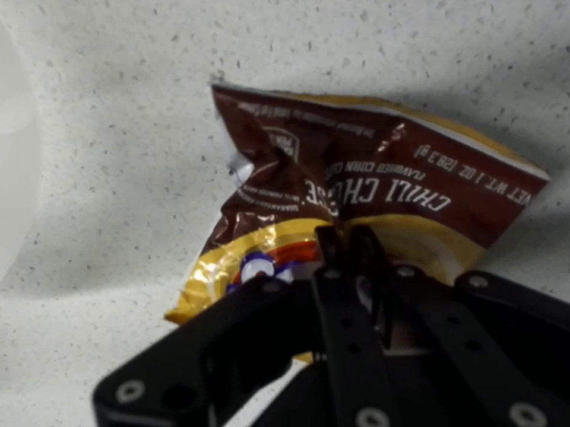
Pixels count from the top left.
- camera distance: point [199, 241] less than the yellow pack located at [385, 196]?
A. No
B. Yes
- A
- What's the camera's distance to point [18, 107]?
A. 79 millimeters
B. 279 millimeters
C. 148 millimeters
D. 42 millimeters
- C
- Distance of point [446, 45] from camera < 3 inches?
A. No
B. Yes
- A
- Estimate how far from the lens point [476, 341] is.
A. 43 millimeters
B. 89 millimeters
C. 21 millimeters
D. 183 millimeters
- B
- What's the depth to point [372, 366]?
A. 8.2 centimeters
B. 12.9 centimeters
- A
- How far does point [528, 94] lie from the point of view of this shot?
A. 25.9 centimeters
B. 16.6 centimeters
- B
